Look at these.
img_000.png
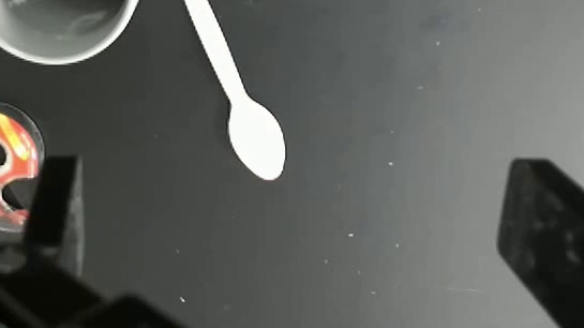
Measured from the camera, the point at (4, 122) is 49 cm away.
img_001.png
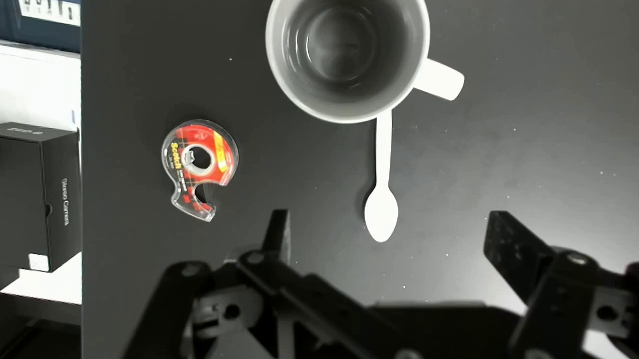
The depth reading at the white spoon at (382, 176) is 34 cm.
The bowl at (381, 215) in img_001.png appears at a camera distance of 36 cm.
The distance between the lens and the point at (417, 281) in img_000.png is 56 cm.
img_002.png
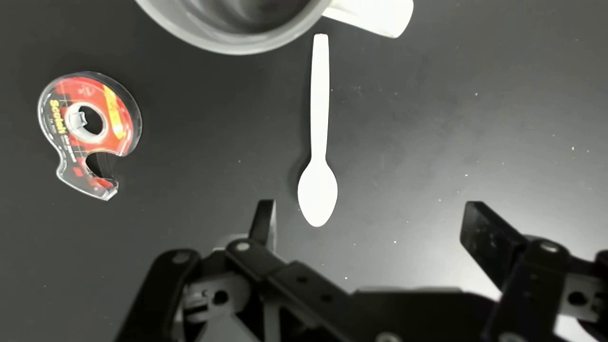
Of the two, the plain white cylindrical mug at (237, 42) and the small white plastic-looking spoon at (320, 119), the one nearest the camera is the plain white cylindrical mug.
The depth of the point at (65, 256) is 31 cm.
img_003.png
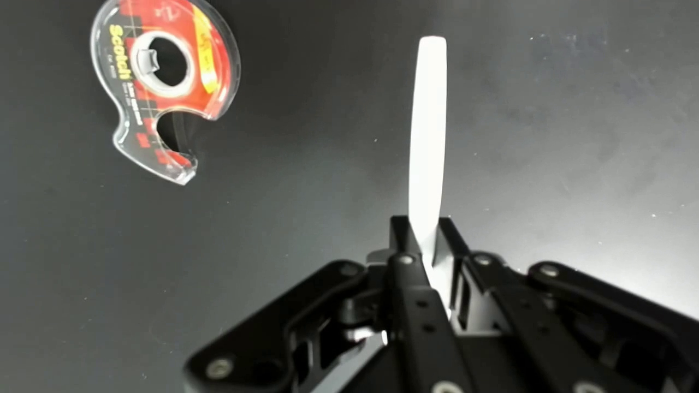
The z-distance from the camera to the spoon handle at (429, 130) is 15 cm.
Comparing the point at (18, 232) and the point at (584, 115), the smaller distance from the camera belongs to the point at (584, 115).
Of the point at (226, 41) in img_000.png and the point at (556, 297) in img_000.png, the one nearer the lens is the point at (556, 297) in img_000.png.
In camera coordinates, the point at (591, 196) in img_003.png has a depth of 23 cm.
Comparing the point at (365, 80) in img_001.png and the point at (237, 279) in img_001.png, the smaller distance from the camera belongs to the point at (237, 279) in img_001.png.
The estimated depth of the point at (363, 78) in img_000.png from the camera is 50 cm.
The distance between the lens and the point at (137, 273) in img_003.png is 26 cm.
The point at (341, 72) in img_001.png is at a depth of 31 cm.
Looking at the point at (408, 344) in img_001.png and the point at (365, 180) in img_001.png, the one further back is the point at (365, 180) in img_001.png.
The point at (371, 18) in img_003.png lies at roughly 19 cm from the camera.
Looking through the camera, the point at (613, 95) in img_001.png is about 32 cm away.
